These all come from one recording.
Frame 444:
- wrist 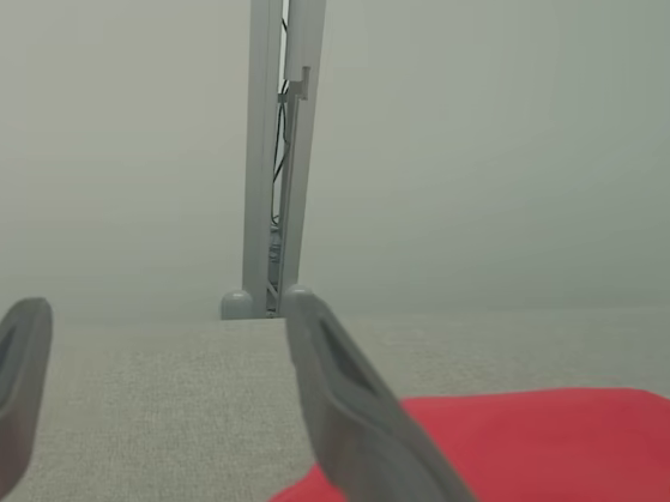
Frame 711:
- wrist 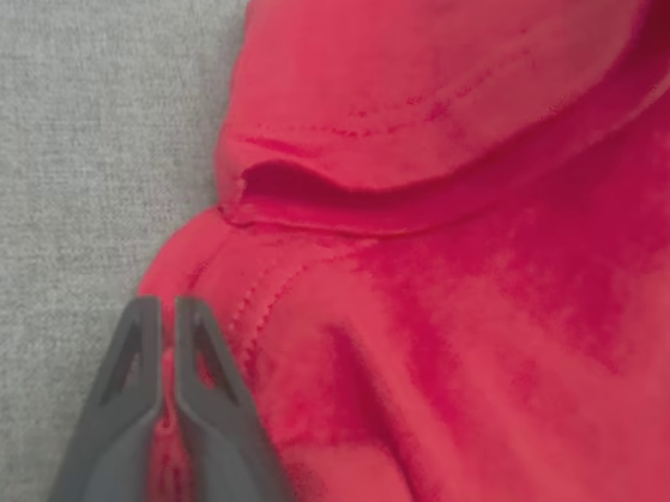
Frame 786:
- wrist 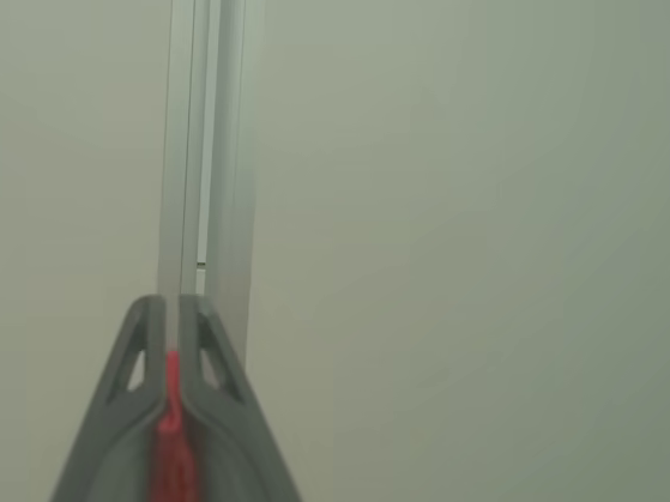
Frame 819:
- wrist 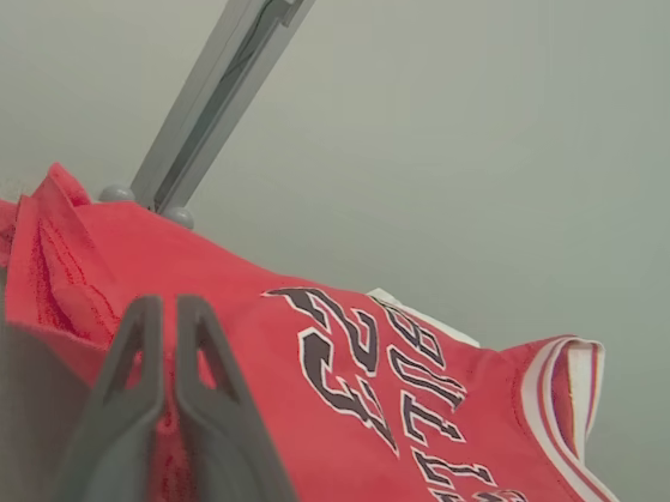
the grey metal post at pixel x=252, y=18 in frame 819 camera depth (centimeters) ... 57
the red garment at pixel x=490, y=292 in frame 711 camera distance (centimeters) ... 11
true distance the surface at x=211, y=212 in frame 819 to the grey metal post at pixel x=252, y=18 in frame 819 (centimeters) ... 22
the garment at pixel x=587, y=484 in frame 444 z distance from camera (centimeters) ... 25
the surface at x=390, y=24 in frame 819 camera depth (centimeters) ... 61
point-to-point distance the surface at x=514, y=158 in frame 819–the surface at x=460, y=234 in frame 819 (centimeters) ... 11
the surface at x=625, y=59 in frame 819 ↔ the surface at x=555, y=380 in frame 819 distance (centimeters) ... 42
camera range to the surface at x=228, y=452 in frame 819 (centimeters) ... 7
